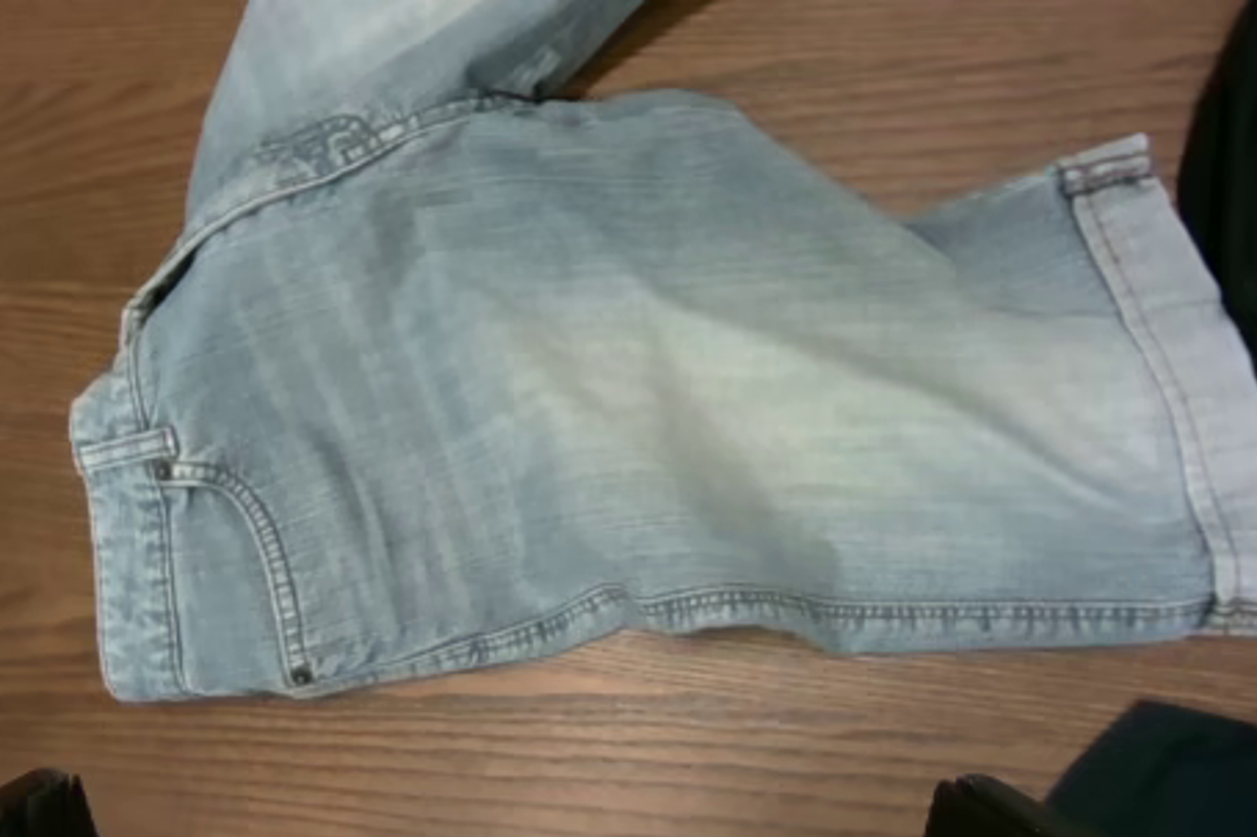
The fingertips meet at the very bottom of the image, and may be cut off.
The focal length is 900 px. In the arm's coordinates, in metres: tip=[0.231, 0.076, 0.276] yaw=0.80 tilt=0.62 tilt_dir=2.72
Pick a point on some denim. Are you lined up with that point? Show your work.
Denim: at (553, 388)
Spot straight below the gripper: (673, 679)
Error right in the picture ≈ -0.048 m
Error up in the picture ≈ 0.125 m
Picture right, in the arm's axes = (cos(yaw), sin(yaw)) = (cos(0.80), sin(0.80)) = (0.697, 0.717)
Picture up, in the arm's axes = (-sin(yaw), cos(yaw)) = (-0.717, 0.697)
Move = error right * picture right + error up * picture up = -0.048 * (0.697, 0.717) + 0.125 * (-0.717, 0.697) = (-0.123, 0.053) m
Target = tip + move = (0.231, 0.076) + (-0.123, 0.053) = (0.108, 0.129) m
Distance to move = sqrt((-0.123)^2 + 0.053^2) = 0.134 m
Lined up (within 0.02 m)? 0.134 >= 0.02, so no
